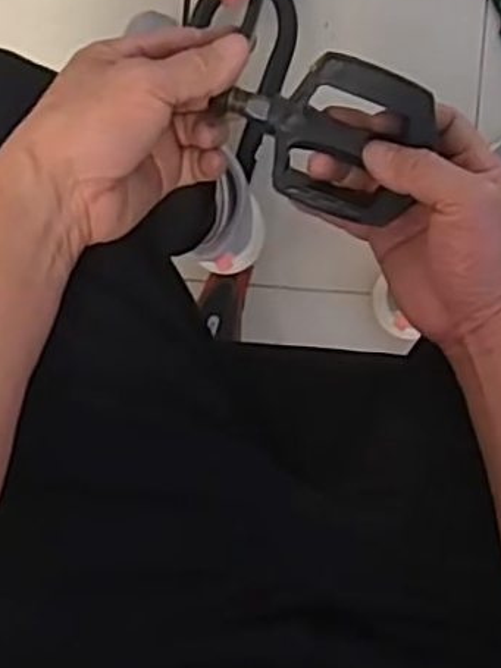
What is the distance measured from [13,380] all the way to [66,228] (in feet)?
0.262

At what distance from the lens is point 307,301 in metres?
0.951

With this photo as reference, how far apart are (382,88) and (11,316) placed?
0.705 feet

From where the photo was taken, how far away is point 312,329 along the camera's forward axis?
954 mm

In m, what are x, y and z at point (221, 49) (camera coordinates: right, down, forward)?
(-0.014, -0.148, 0.427)

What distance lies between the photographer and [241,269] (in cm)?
92.2

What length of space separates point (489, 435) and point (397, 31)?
687 millimetres

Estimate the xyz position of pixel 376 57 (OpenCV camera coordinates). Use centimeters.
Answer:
(15.4, -33.4, 97.8)

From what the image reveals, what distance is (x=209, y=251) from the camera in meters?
0.859

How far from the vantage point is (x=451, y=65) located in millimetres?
958

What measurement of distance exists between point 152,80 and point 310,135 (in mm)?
89

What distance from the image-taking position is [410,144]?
1.414ft

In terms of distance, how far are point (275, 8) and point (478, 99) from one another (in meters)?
0.261

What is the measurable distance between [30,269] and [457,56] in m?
0.731

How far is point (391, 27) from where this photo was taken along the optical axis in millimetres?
969

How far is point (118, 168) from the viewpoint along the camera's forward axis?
40.8 centimetres

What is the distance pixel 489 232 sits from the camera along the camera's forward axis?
0.408 meters

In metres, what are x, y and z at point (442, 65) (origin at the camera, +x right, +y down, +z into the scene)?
(0.232, -0.322, 0.962)
